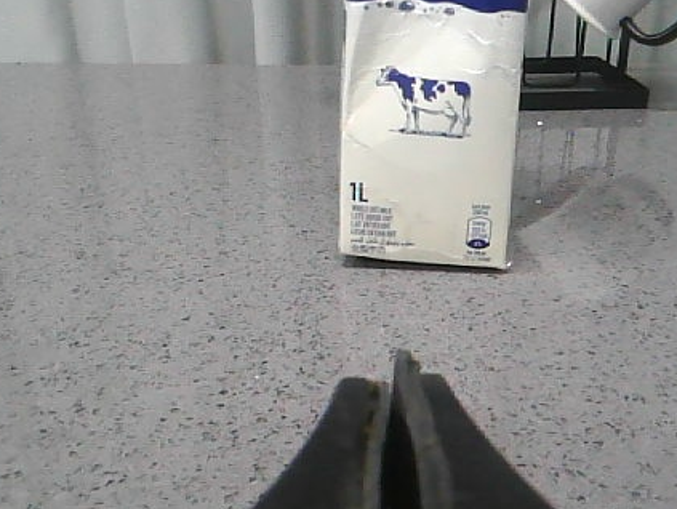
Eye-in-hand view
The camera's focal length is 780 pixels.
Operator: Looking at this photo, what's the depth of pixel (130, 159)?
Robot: 51.0 cm.
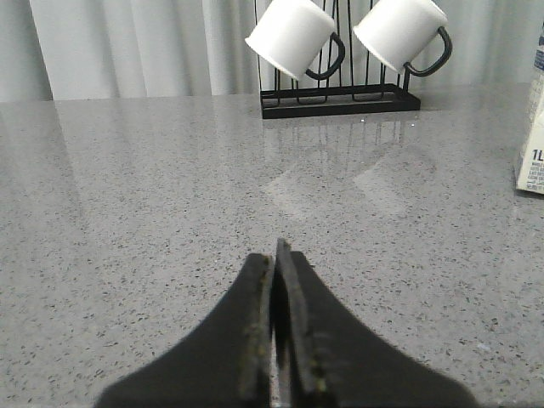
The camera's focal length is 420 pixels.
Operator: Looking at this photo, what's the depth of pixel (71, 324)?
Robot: 22.9 cm.
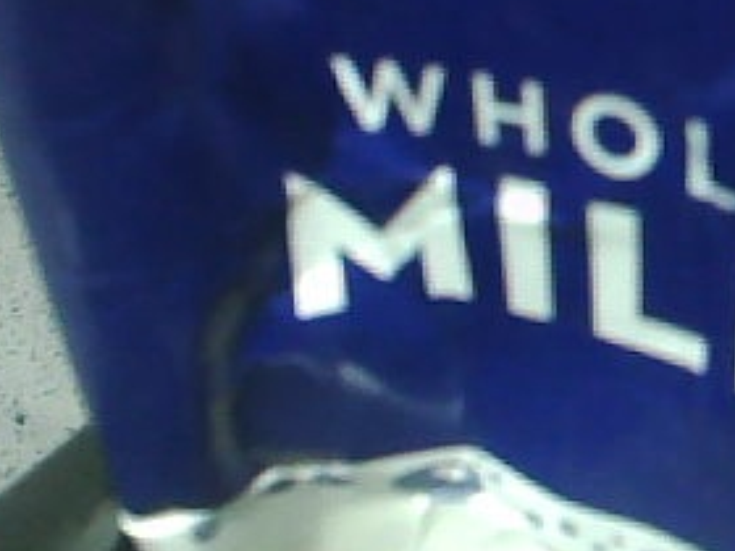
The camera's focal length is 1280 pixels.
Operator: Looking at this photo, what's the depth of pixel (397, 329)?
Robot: 8.1 cm.
